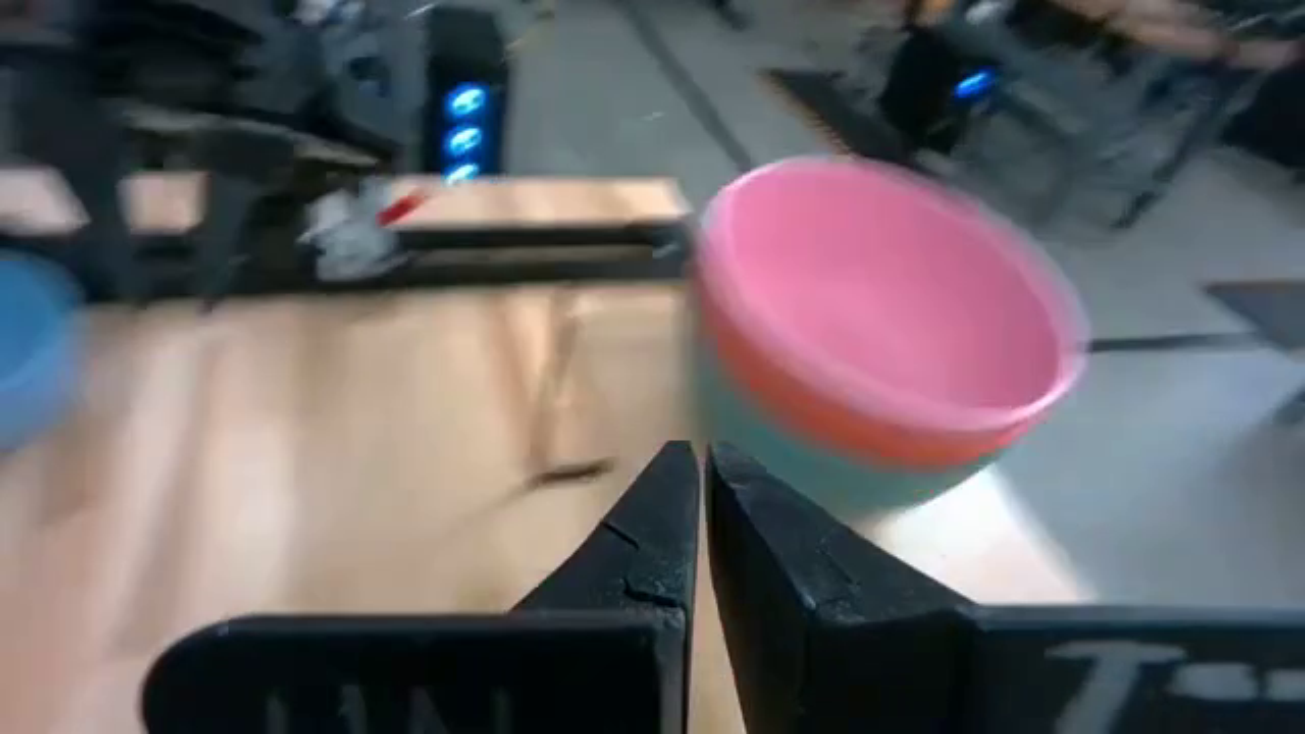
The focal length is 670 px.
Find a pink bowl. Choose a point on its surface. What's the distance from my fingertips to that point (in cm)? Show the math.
Where the fingertips would meet: at (710, 482), depth ≈ 10.9 cm
Pink bowl: at (881, 286), depth ≈ 31.7 cm
Ahead = object depth − fingertip depth = 31.7 − 10.9 = 20.8 cm
Right of the fingertips ≈ 10.2 cm
Down from the fingertips ≈ -5.8 cm
Distance = √(ahead² + right² + down²) = √(20.8² + 10.2² + (-5.8)²) = 23.9 cm
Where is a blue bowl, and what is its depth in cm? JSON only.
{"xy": [37, 292], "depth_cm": 39.9}
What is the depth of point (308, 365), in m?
0.487
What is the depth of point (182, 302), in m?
0.504
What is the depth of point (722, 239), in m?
0.262
